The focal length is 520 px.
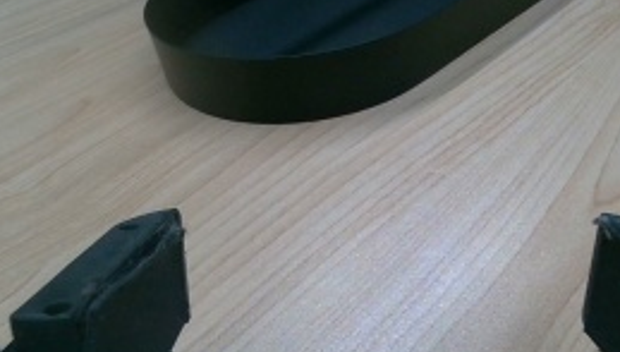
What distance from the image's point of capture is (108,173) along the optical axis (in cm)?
21.9

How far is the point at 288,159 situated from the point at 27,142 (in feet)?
0.414

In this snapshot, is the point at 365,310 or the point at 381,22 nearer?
the point at 365,310

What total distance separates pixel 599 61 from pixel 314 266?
0.165m

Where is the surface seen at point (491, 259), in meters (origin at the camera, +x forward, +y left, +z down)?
(0.157, -0.057, 0.026)

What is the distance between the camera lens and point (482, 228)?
0.167 metres

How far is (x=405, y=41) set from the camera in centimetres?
21.9

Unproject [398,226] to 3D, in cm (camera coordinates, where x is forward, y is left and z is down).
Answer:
(17.4, -3.0, 1.7)

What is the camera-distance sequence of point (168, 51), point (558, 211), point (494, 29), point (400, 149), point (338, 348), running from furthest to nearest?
point (494, 29) → point (168, 51) → point (400, 149) → point (558, 211) → point (338, 348)

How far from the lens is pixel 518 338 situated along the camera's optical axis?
0.136 m

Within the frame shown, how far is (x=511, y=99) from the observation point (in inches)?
8.60

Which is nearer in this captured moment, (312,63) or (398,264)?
(398,264)

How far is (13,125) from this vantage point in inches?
10.21

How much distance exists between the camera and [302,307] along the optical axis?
155 millimetres

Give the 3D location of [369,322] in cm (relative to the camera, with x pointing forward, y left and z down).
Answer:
(14.8, -1.7, 4.2)

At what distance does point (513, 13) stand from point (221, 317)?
0.214 metres

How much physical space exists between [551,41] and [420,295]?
163 millimetres

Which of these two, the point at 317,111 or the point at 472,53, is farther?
the point at 472,53

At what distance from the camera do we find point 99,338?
0.067 m

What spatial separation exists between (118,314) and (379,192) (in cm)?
12.7

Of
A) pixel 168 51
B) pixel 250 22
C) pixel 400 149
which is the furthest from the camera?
pixel 250 22

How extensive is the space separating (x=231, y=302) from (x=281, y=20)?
19.1 cm

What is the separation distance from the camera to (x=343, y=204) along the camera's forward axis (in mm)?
185
